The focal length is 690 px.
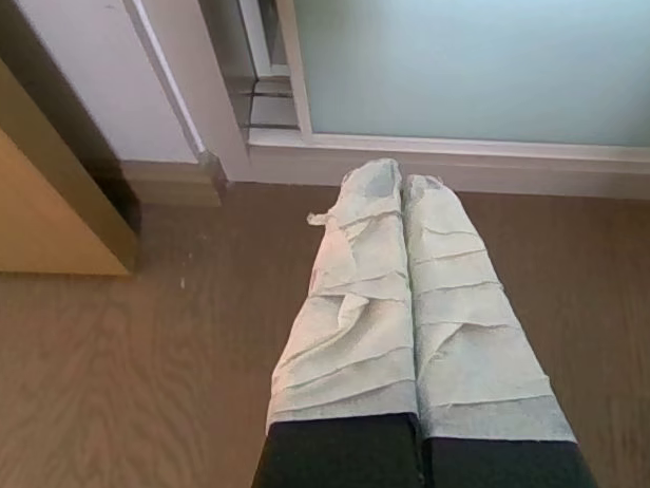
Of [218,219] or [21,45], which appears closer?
[21,45]

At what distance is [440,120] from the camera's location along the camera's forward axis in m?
0.67

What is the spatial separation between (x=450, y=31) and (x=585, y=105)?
16.5 centimetres

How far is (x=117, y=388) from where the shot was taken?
0.69 meters

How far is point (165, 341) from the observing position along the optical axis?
709mm

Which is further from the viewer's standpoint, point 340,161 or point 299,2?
point 340,161

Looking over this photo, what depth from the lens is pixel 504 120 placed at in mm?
660

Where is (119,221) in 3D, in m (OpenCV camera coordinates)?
(-0.200, -0.023, 0.673)

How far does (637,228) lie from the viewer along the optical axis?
2.390 feet

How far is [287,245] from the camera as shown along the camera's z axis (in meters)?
0.74

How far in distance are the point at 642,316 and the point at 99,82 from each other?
56.6cm

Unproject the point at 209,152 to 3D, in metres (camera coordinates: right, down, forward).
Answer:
(-0.119, -0.095, 0.708)

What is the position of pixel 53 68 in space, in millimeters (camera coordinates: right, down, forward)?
(-225, -146, 564)

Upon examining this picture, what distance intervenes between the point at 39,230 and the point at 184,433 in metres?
0.24

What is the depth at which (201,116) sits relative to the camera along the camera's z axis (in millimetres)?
644

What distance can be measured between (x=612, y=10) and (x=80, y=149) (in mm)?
498

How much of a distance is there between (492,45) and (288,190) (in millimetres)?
294

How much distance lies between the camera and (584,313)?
69.7cm

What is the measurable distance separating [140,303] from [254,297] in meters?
0.12

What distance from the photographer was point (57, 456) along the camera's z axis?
67.2 cm

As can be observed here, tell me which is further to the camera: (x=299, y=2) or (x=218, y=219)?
(x=218, y=219)
